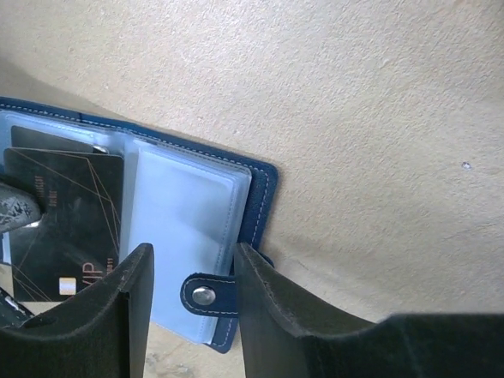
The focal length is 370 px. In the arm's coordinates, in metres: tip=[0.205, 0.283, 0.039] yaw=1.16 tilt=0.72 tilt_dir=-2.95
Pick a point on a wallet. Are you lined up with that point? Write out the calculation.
Wallet: at (199, 190)
Where the gripper would land if lowered straight down: (212, 234)
Error right in the picture ≈ -0.005 m
Error up in the picture ≈ 0.020 m
Picture right, in the arm's axes = (cos(yaw), sin(yaw)) = (cos(1.16), sin(1.16)) = (0.399, 0.917)
Picture up, in the arm's axes = (-sin(yaw), cos(yaw)) = (-0.917, 0.399)
Move = error right · picture right + error up · picture up = -0.005 · (0.399, 0.917) + 0.020 · (-0.917, 0.399) = (-0.020, 0.003) m
Goal = tip + move = (0.205, 0.283) + (-0.020, 0.003) = (0.185, 0.286) m
Length of the move = √((-0.020)² + 0.003²) = 0.02022 m
Lined up (within 0.02 m)? 0.02022 ≥ 0.02, so no
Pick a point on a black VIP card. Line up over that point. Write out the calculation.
Black VIP card: at (65, 250)
Where the gripper would land if lowered straight down: (212, 234)
Error right in the picture ≈ -0.073 m
Error up in the picture ≈ -0.017 m
Picture right, in the arm's axes = (cos(yaw), sin(yaw)) = (cos(1.16), sin(1.16)) = (0.399, 0.917)
Picture up, in the arm's axes = (-sin(yaw), cos(yaw)) = (-0.917, 0.399)
Move = error right · picture right + error up · picture up = -0.073 · (0.399, 0.917) + (-0.017) · (-0.917, 0.399) = (-0.014, -0.074) m
Goal = tip + move = (0.205, 0.283) + (-0.014, -0.074) = (0.191, 0.209) m
Length of the move = √((-0.014)² + (-0.074)²) = 0.075 m
Lined up before the move (within 0.02 m)? 0.075 ≥ 0.02, so no
